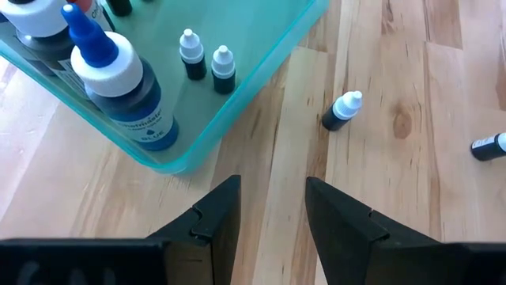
Where is the blue bottle @ (116, 74) relative to the small bottle @ (343, 110) in the image, left or right?
Left.
Is the small bottle @ (343, 110) broader than 0.7 centimetres? Answer yes or no.
Yes.
The small bottle @ (343, 110) is fixed. To meet it, should the blue bottle @ (116, 74) go farther from the camera or closer to the camera? Reply with one of those two words.
Farther.
